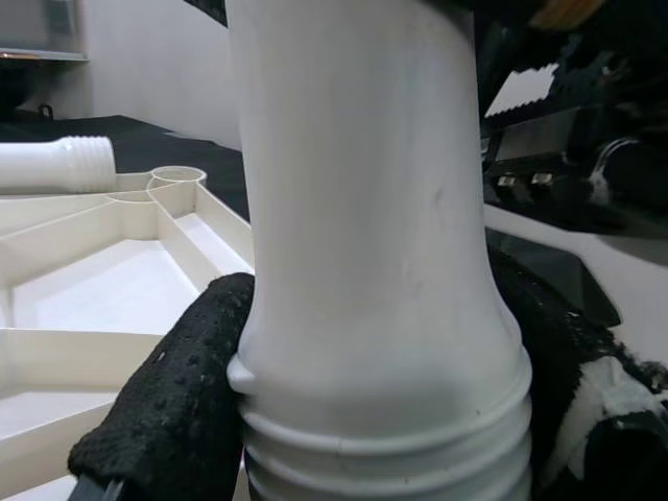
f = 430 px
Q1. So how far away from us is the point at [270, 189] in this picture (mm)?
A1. Roughly 60 mm.

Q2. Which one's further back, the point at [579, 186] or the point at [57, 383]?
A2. The point at [57, 383].

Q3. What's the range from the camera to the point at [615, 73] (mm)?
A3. Roughly 70 mm.

